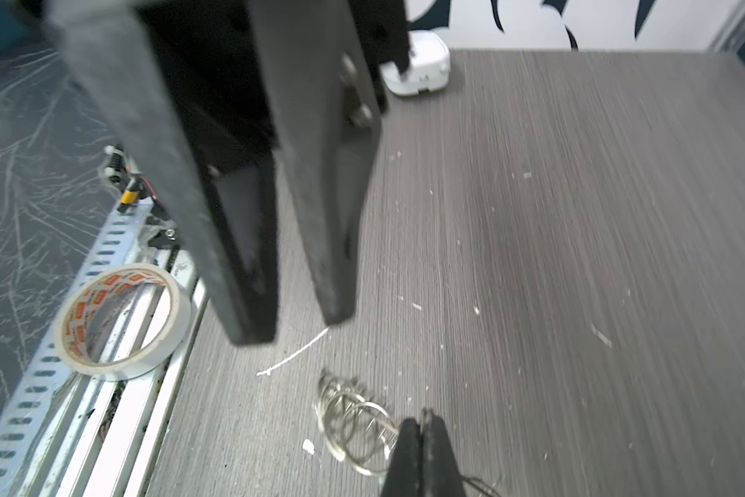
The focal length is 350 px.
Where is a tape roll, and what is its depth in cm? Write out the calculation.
Pixel: (123, 278)
Edge pixels: (90, 280), (155, 366)
Apparent size = sqrt((155 - 90)**2 + (366 - 280)**2) = 108 px
Actual size ~ 9.6 cm
Distance = focal length * actual size / apparent size = 350 * 9.6 / 108 = 31.1 cm
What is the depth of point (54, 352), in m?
0.307
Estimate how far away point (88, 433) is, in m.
0.278
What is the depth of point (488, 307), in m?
0.340
